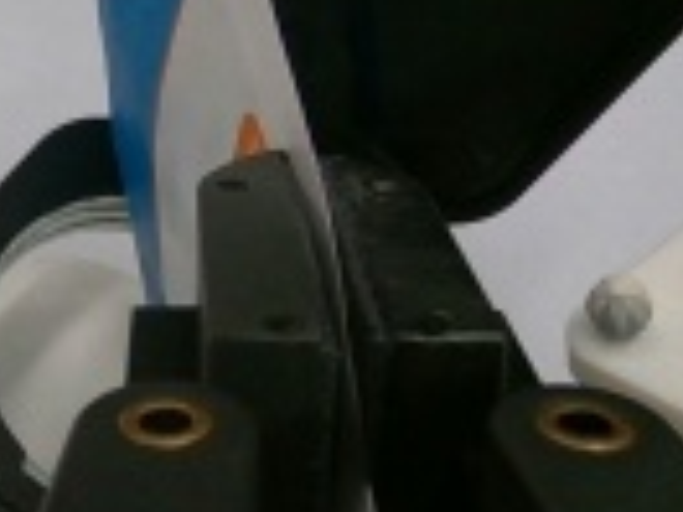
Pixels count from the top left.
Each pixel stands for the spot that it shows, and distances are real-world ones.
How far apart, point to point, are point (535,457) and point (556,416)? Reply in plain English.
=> The distance separating point (535,457) and point (556,416) is roughly 0.6 cm.
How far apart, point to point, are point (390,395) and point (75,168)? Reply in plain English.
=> The distance separating point (390,395) and point (75,168) is roughly 12.0 cm.
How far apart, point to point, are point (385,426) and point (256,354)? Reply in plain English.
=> The distance separating point (385,426) and point (256,354) is roughly 1.2 cm.
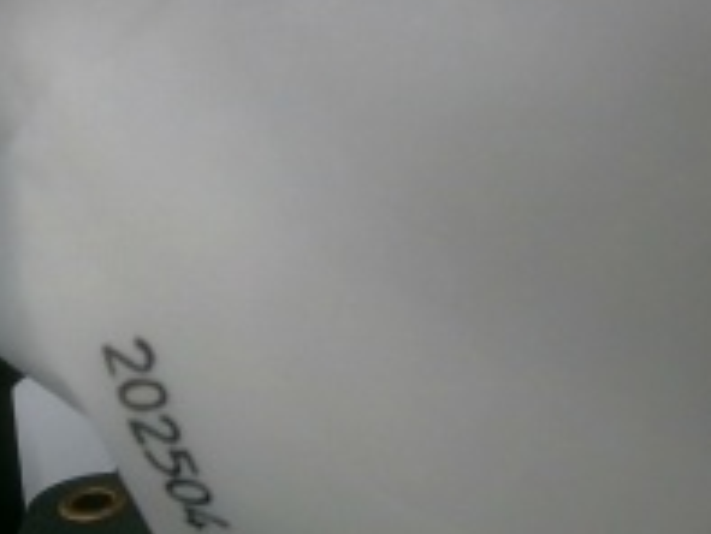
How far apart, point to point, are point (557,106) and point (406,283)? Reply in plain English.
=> The distance separating point (557,106) and point (406,283) is roughly 1.5 cm.
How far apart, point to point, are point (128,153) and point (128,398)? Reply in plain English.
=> The distance separating point (128,153) and point (128,398) is roughly 2.2 cm.
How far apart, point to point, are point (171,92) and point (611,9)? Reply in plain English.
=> The distance separating point (171,92) and point (611,9) is roughly 3.1 cm.
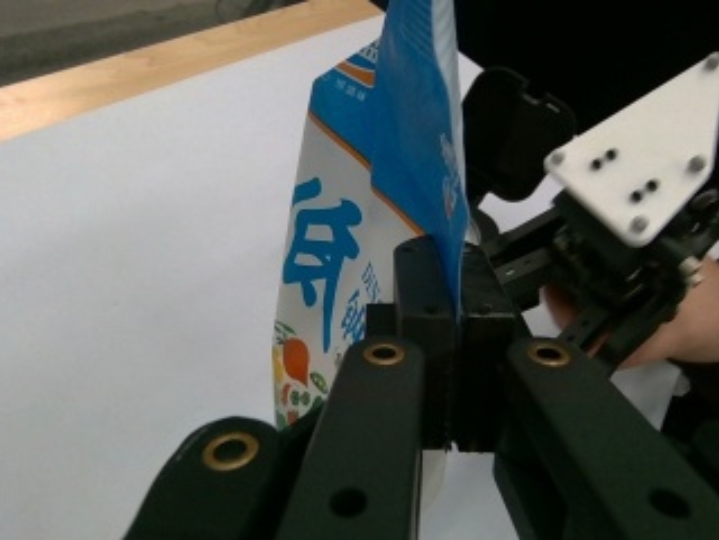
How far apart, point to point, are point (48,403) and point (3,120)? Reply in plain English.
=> The distance separating point (48,403) and point (3,120) is roughly 26.0 cm.
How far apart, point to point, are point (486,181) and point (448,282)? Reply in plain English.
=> The distance separating point (486,181) and point (448,282) is roughly 26.1 cm.
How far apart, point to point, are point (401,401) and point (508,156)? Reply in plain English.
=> The distance separating point (401,401) and point (508,156) is roughly 28.7 cm.
